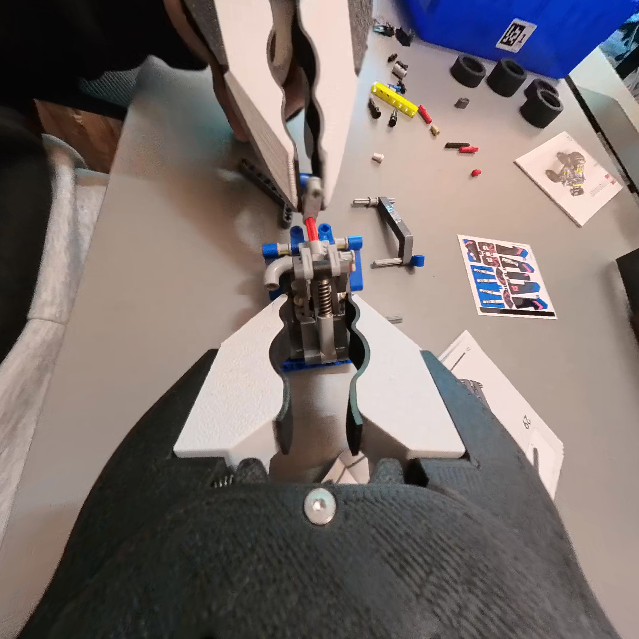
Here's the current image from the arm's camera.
- What is the depth value of the surface at x=353, y=319, in millimeters? Digits only.
= 118
- how far away is the red axle near x=310, y=226 from the camera in this shot
(in millimeters) Digits only.
= 140
- How far does the camera sit from the yellow holed beam near x=394, y=98, in millimeters? Digits only.
= 286
- I'd like the distance from the camera to the surface at x=190, y=154. (in millimeters) Digits only.
= 203
- Depth comparison between the grey table near x=173, y=311 and the surface at x=342, y=316: which is farther?
= grey table near x=173, y=311
- What distance separates the surface at x=473, y=374 from the camera, in millimeters? Digits only.
= 197
- Which sits in front relative to the camera, the surface at x=346, y=380 or the surface at x=473, y=319?
= surface at x=346, y=380
